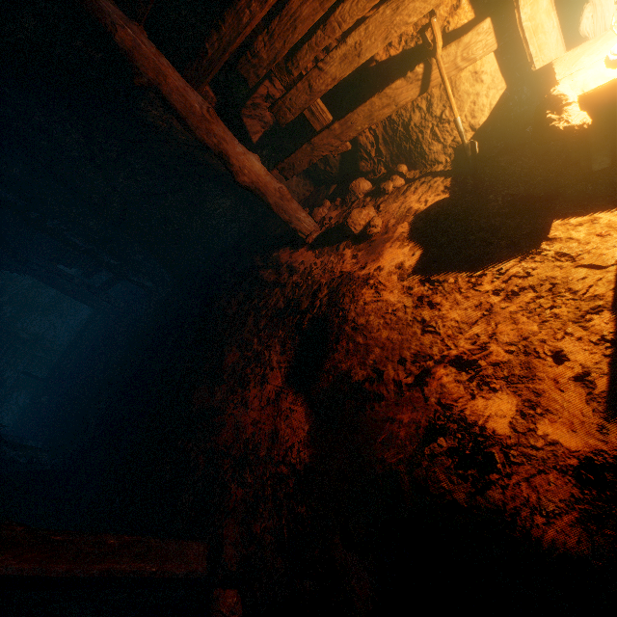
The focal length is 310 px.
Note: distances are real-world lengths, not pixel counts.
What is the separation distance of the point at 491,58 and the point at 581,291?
2.17 metres

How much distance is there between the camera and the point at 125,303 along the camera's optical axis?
421 inches

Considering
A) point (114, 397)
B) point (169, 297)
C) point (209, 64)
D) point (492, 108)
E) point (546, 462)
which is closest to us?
point (546, 462)

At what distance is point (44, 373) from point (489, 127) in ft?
53.3

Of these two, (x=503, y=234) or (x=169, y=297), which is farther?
(x=169, y=297)

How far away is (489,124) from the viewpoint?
2916mm

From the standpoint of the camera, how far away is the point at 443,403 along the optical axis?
77.7 inches

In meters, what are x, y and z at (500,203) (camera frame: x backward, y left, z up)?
(-2.57, -1.60, 0.87)

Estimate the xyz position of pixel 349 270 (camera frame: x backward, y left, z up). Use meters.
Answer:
(-3.59, -0.48, 0.44)

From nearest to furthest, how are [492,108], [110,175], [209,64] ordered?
[492,108]
[209,64]
[110,175]

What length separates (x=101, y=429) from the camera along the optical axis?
5.66m

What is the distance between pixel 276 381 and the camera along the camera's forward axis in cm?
344

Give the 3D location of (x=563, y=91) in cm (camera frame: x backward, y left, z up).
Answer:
(-197, -163, 139)

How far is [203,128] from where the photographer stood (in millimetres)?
3520

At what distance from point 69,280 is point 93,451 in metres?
5.75

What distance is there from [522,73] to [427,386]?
2926mm

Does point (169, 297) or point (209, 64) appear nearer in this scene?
point (209, 64)

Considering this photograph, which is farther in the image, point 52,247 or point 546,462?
point 52,247

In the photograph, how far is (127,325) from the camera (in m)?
8.66

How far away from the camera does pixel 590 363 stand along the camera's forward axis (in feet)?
5.19

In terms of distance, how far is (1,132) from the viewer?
5500 millimetres

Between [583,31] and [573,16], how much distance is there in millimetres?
760

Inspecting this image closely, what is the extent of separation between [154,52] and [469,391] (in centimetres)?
416
